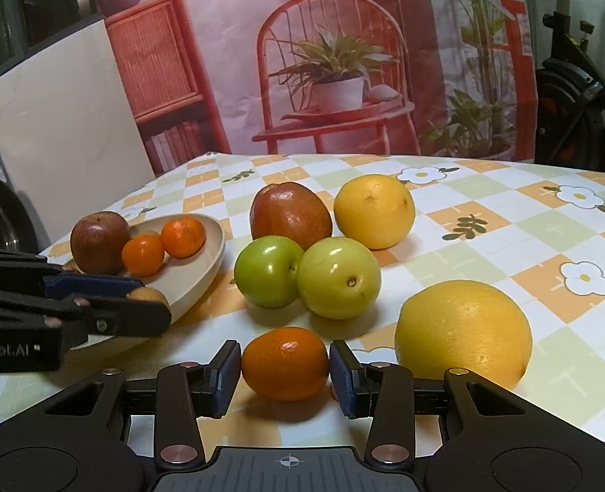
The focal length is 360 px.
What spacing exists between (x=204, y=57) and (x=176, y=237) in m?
0.67

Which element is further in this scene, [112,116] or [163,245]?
[112,116]

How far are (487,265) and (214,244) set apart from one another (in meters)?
0.22

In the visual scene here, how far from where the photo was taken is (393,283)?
233 millimetres

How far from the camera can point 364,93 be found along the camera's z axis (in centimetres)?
89.7

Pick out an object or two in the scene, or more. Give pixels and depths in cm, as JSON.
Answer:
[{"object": "orange mandarin", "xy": [285, 362], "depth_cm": 13.7}, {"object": "tablecloth", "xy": [590, 236], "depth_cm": 22.1}, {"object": "large yellow citrus", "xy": [464, 334], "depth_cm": 12.0}]

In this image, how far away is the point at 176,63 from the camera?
762 mm

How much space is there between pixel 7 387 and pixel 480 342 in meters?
0.33

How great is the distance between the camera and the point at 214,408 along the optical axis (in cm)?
9.5

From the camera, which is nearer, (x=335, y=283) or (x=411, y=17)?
(x=335, y=283)

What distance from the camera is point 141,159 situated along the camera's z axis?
112.5 centimetres

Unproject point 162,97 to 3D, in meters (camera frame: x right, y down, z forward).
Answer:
(-0.342, -0.373, 0.792)

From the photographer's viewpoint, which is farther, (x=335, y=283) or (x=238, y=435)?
(x=335, y=283)

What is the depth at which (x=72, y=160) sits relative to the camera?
1.08 m

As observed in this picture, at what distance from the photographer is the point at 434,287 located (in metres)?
0.15

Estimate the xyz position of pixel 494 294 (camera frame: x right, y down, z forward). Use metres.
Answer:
(0.077, 0.018, 0.129)

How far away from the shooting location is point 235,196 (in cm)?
43.8

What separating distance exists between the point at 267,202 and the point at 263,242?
0.04 metres
